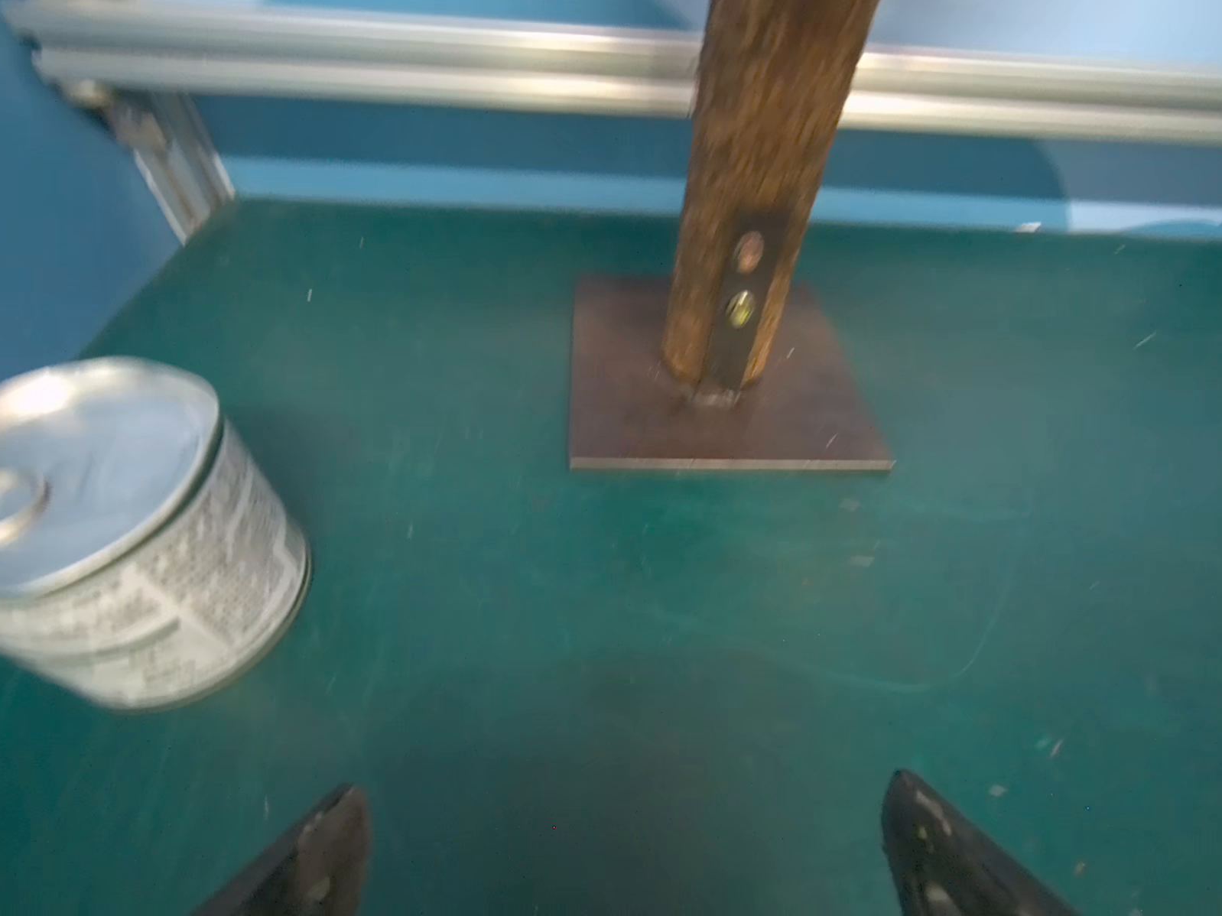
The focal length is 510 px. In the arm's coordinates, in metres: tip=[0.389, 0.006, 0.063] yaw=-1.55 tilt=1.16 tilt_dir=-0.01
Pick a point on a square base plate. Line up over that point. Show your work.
Square base plate: pixel (730, 427)
Where the gripper would land: (609, 840)
Offset right in the image ≈ 0.052 m
Offset up in the image ≈ 0.143 m
Image right, in the arm's axes = (cos(yaw), sin(yaw)) = (cos(-1.55), sin(-1.55)) = (0.021, -1.000)
Image up, in the arm's axes = (-sin(yaw), cos(yaw)) = (1.000, 0.021)
Move = offset right * image right + offset up * image up = 0.052 * (0.021, -1.000) + 0.143 * (1.000, 0.021) = (0.144, -0.049) m
New position = tip + move = (0.389, 0.006) + (0.144, -0.049) = (0.533, -0.043) m
Distance to move = sqrt(0.144^2 + (-0.049)^2) = 0.152 m
Lined up before the move (within 0.02 m)? 0.152 >= 0.02, so no
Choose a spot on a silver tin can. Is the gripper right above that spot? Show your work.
Silver tin can: pixel (95, 530)
Where the gripper would land: (609, 840)
Offset right in the image ≈ -0.126 m
Offset up in the image ≈ 0.053 m
Image right, in the arm's axes = (cos(yaw), sin(yaw)) = (cos(-1.55), sin(-1.55)) = (0.021, -1.000)
Image up, in the arm's axes = (-sin(yaw), cos(yaw)) = (1.000, 0.021)
Move = offset right * image right + offset up * image up = -0.126 * (0.021, -1.000) + 0.053 * (1.000, 0.021) = (0.050, 0.127) m
New position = tip + move = (0.389, 0.006) + (0.050, 0.127) = (0.439, 0.133) m
Distance to move = sqrt(0.050^2 + 0.127^2) = 0.136 m
Lined up (within 0.02 m)? 0.136 >= 0.02, so no
